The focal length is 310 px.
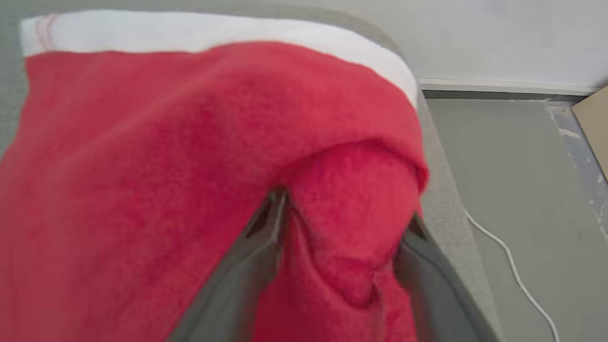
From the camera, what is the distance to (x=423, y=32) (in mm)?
421

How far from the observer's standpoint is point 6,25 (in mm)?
226

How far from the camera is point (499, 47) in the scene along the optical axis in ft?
1.48

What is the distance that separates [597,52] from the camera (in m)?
0.47

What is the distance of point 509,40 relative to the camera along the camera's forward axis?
0.44 metres

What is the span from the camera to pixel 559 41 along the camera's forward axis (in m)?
0.44

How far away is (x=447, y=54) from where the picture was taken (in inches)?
18.13

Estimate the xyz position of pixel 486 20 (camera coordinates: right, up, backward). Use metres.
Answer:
(0.255, 0.214, -0.407)

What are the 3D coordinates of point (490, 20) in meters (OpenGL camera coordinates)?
(0.261, 0.214, -0.407)

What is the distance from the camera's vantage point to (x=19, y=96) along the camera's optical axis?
19.8 centimetres

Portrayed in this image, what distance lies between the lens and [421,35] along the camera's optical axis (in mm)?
426
